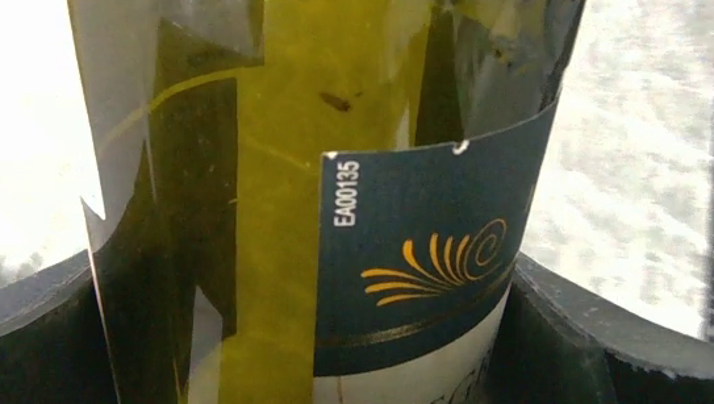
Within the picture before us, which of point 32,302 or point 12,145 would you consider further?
point 12,145

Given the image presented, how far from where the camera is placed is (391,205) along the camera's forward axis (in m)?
0.065

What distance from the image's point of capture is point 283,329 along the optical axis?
0.070 metres

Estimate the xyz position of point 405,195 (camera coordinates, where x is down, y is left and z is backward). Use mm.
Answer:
(-1, -5, -65)

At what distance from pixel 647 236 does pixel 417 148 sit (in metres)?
0.322

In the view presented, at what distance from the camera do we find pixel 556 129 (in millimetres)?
374

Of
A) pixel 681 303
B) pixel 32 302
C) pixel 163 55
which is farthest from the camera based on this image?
pixel 681 303

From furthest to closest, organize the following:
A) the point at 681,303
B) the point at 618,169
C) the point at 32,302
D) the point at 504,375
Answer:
the point at 618,169, the point at 681,303, the point at 504,375, the point at 32,302

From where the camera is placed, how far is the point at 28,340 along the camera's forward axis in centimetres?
8.0

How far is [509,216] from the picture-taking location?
7.8cm

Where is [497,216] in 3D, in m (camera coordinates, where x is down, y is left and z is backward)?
(0.002, -0.018, -0.075)

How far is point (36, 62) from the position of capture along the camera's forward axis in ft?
1.884

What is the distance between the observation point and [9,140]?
0.554 meters

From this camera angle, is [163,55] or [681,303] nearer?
[163,55]

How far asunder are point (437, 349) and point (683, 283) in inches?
11.94

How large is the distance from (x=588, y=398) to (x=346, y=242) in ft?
0.138

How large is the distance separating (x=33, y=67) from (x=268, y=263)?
2.043 ft

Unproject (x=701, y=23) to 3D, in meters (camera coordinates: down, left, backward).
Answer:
(-0.114, -0.220, -0.359)

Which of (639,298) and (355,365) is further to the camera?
(639,298)

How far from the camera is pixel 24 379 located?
80mm

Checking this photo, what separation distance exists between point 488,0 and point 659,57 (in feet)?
1.181

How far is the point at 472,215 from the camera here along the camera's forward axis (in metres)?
0.071

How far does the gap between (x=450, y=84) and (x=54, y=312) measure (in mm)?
69
